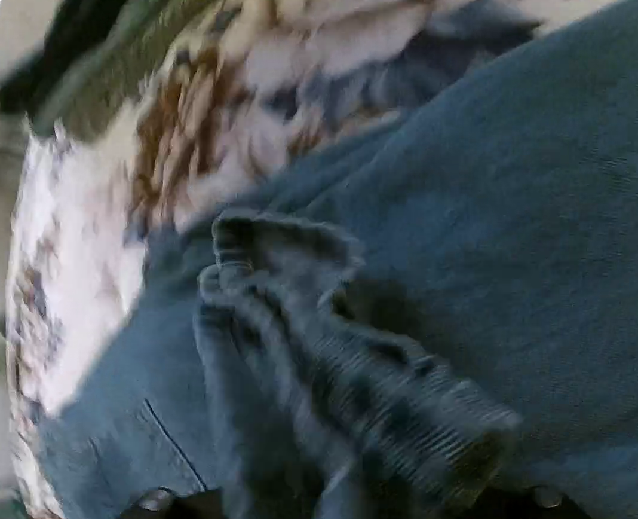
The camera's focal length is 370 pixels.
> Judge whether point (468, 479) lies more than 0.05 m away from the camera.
yep
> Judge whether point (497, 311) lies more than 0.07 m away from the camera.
yep
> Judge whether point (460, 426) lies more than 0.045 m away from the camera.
yep
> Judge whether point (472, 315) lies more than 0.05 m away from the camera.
yep
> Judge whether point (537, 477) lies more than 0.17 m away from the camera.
nope
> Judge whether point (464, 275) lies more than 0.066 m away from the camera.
yep
